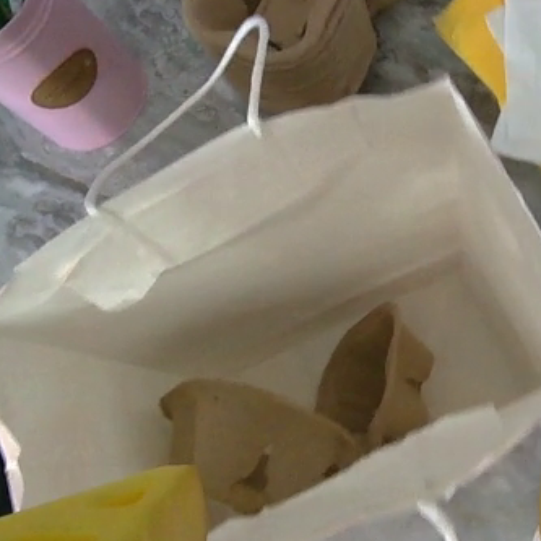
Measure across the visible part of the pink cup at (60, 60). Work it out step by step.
Actual size ≈ 9.7 cm
Opposite edges: (9, 108), (102, 22)
Size in the image = √((102 − 9)² + (108 − 22)²) = 127 px
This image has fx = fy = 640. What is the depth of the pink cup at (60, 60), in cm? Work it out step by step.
Depth = focal length × actual size / size in the image = 640 × 9.7 / 127 = 48.9 cm
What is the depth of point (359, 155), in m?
0.268
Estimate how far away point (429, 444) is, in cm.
23.5
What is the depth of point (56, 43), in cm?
44.8
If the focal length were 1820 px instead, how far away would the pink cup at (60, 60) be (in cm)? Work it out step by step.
Depth = focal length × actual size / size in the image = 1820 × 9.7 / 127 = 139.0 cm
